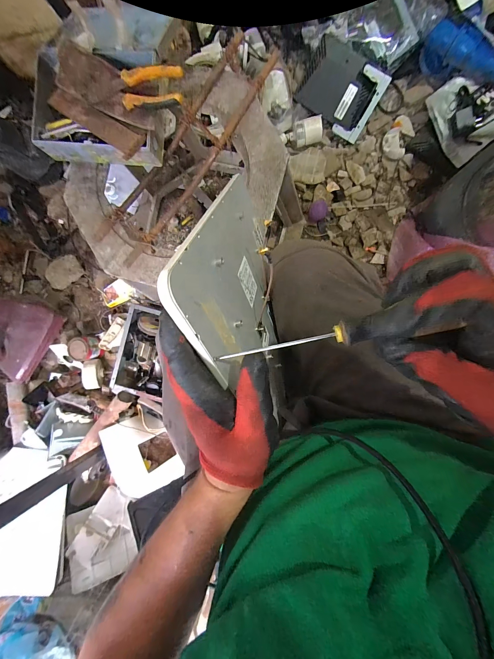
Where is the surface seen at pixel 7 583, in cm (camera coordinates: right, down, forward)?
(-70.2, 74.3, 78.6)

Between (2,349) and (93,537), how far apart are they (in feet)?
2.02

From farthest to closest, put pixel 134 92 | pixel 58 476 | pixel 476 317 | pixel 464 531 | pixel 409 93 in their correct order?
pixel 409 93 → pixel 58 476 → pixel 134 92 → pixel 464 531 → pixel 476 317

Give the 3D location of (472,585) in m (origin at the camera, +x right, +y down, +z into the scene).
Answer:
(0.138, 0.157, 0.164)

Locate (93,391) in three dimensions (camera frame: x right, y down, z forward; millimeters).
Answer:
(-491, 197, 859)

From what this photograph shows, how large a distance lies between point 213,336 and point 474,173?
808mm

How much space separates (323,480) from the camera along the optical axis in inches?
10.18

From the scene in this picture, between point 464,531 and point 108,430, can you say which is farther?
point 108,430

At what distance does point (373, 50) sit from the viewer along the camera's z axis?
696 mm

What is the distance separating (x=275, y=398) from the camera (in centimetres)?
37.6

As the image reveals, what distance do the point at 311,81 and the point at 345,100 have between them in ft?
0.34

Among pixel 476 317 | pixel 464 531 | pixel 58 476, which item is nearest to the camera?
pixel 476 317

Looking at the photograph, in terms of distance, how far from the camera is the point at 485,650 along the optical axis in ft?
0.47

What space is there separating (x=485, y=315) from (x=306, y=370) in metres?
0.27

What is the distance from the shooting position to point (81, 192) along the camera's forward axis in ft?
1.66

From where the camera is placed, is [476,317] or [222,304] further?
[222,304]

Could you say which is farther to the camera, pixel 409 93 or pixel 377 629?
pixel 409 93

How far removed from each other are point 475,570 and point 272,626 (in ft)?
0.45

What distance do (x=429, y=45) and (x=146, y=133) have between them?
30.37 inches

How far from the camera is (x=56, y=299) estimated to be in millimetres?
908

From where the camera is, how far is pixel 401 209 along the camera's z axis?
0.77 m

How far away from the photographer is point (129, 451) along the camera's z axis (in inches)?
30.00

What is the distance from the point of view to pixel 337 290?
1.104 feet
